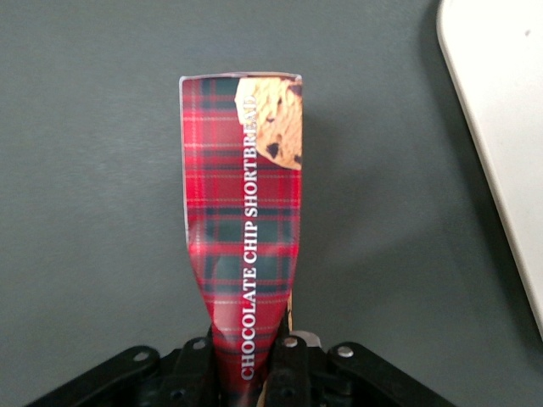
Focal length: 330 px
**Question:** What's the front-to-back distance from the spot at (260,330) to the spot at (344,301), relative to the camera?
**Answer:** roughly 0.09 metres

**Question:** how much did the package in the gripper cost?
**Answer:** can't tell from the photo

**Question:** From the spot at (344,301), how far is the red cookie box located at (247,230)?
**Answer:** roughly 0.12 metres

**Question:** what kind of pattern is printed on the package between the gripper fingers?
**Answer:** a tartan plaid

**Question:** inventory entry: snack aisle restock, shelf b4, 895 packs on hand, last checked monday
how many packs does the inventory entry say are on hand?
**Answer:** 895 packs

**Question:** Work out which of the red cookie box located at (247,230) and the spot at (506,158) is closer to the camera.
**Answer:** the red cookie box located at (247,230)

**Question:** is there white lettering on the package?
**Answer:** yes, there's white lettering running along it.

